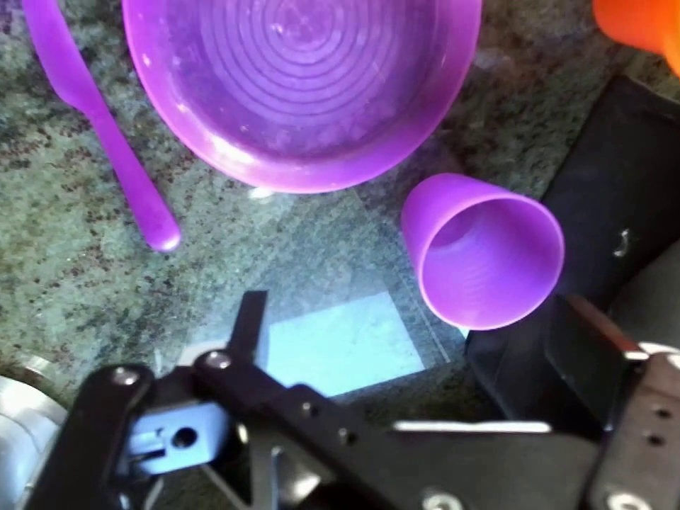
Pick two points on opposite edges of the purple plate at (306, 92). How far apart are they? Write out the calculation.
Physical span ≈ 17.0 cm
Edge pixels: (148, 97), (455, 97)
Apparent span = 455 - 148 = 307 px
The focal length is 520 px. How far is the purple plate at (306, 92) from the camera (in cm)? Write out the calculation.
Depth = focal length * physical span / apparent span = 520 * 17.0 / 307 = 28.8 cm
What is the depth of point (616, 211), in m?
0.351
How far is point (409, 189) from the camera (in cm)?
33.6
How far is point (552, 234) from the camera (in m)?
0.265
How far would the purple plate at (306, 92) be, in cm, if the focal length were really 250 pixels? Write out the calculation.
Depth = focal length * physical span / apparent span = 250 * 17.0 / 307 = 13.8 cm
